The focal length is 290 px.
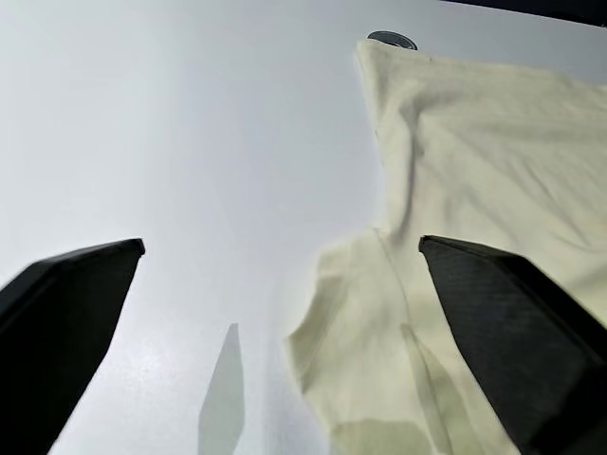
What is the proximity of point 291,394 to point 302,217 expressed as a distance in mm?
110

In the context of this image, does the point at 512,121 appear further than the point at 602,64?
No

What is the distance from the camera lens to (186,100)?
0.836 ft

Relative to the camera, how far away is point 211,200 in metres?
0.201

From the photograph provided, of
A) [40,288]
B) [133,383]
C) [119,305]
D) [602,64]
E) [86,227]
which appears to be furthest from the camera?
[602,64]

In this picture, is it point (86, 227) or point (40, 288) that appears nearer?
point (40, 288)

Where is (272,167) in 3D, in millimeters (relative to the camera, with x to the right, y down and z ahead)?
(-24, -58, 224)

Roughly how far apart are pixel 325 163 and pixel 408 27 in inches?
11.63

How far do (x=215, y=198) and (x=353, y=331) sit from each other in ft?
0.419

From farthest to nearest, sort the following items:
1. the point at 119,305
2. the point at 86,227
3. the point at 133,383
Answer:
1. the point at 86,227
2. the point at 133,383
3. the point at 119,305

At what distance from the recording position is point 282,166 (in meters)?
0.225

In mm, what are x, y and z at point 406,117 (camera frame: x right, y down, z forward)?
(98, -118, 274)

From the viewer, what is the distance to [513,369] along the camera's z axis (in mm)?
60

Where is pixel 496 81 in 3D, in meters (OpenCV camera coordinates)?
(0.226, -0.187, 0.335)

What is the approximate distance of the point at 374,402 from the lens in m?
0.145

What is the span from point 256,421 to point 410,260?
129 mm

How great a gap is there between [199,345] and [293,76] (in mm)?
268

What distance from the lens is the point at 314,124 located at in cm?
25.7

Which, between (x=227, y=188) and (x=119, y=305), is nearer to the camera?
(x=119, y=305)

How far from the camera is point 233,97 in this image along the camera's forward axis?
264 millimetres

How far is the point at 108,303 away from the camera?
8.1cm

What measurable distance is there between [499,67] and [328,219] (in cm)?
33.6

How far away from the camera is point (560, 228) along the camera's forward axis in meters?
0.221
